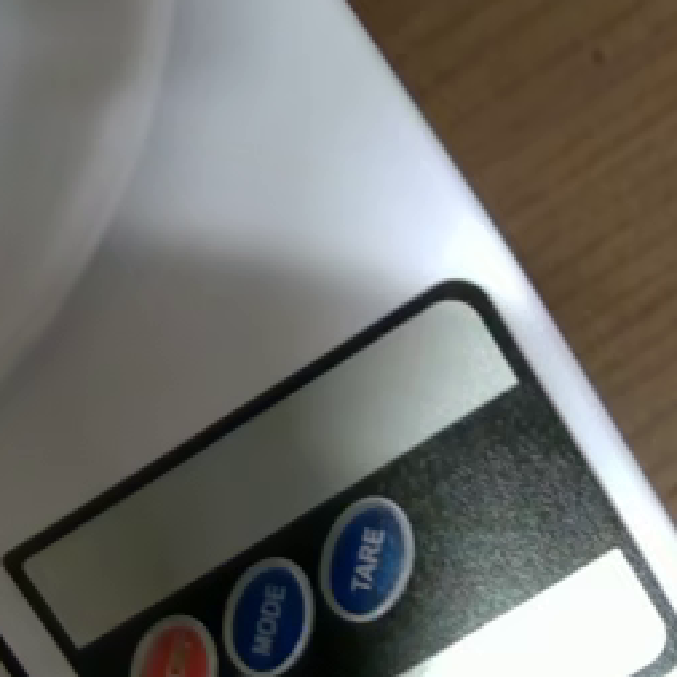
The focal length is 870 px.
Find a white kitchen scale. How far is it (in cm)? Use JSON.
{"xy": [287, 477], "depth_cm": 10.7}
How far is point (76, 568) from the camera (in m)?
0.110
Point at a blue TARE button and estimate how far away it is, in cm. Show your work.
Position in the image: (370, 544)
Edge pixels: (367, 499), (367, 619)
Size in pixels = 619 - 499 = 120 px
Real size ≈ 1.5 cm
Depth = focal length × real size / size in pixels = 870 × 1.5 / 120 = 10.9 cm
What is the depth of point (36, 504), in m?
0.109
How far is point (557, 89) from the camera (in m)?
0.123
